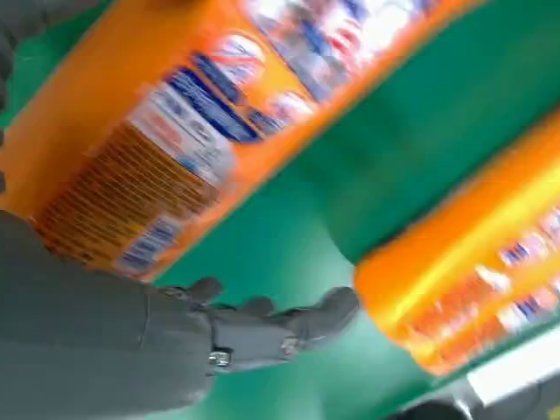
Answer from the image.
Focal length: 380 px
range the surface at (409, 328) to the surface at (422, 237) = 7 centimetres
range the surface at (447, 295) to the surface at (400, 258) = 4 centimetres
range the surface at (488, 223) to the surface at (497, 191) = 2 centimetres
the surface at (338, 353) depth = 45 centimetres
